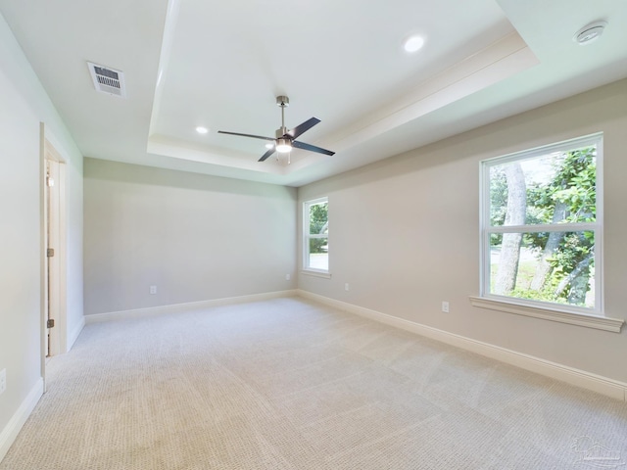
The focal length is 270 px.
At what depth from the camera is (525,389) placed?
2240 millimetres

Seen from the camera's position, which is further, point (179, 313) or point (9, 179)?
point (179, 313)

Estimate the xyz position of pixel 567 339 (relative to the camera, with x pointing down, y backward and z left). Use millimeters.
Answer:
(909, -2379, -2215)

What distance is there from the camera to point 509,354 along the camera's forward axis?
2.71 metres

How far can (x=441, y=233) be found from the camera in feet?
11.0

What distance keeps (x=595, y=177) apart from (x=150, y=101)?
3.90 meters

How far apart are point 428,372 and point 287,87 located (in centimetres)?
299

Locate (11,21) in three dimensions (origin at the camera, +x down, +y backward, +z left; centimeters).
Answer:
(-123, -157, 173)

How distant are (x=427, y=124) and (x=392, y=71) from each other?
0.76m

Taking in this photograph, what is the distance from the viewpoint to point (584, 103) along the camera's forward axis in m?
2.30

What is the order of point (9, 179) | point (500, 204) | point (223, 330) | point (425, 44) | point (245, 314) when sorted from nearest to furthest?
point (9, 179) → point (425, 44) → point (500, 204) → point (223, 330) → point (245, 314)

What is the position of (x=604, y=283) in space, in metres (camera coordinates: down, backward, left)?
(0.39, -2.21, -2.35)

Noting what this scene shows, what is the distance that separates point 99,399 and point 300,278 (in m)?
4.13

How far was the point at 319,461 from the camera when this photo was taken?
4.94ft

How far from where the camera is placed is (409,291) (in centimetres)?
372

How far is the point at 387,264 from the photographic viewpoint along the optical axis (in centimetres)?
404

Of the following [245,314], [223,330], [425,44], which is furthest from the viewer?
[245,314]

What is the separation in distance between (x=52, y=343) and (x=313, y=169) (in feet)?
13.1

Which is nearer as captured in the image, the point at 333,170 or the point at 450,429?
the point at 450,429

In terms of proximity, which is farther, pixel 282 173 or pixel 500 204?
pixel 282 173

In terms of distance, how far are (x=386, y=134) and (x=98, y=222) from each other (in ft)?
13.9

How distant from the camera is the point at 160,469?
1445 millimetres

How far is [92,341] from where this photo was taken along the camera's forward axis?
328 cm
